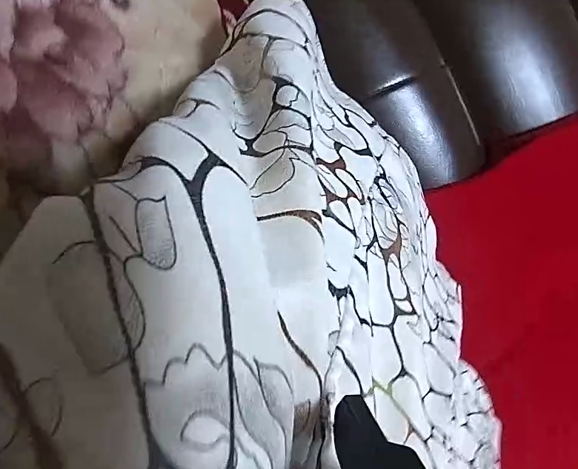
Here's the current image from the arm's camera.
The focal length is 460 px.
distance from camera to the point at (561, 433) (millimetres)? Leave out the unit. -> 512
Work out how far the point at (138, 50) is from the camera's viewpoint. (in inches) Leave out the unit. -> 7.4
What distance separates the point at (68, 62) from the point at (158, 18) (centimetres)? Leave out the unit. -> 8.6
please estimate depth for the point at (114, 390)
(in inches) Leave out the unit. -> 2.9
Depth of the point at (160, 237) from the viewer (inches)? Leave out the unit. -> 3.5
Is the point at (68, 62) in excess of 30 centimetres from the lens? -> No
